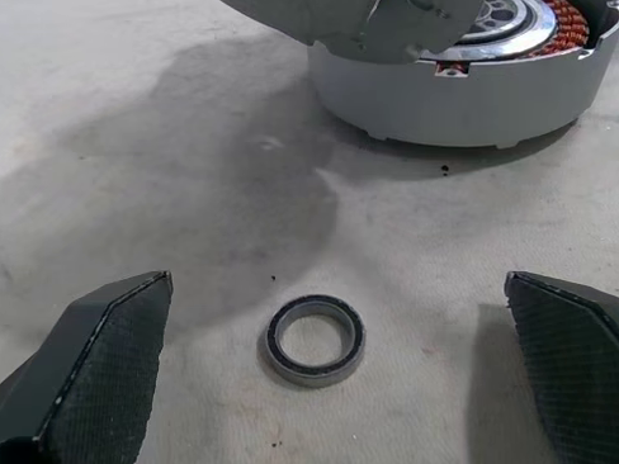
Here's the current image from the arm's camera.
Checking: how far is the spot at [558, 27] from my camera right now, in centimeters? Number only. 16
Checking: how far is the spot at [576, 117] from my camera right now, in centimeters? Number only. 16
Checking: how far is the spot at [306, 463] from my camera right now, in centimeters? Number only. 9
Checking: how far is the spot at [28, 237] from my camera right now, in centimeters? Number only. 13
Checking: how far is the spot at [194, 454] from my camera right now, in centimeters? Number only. 9
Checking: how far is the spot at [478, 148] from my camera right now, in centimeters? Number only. 15
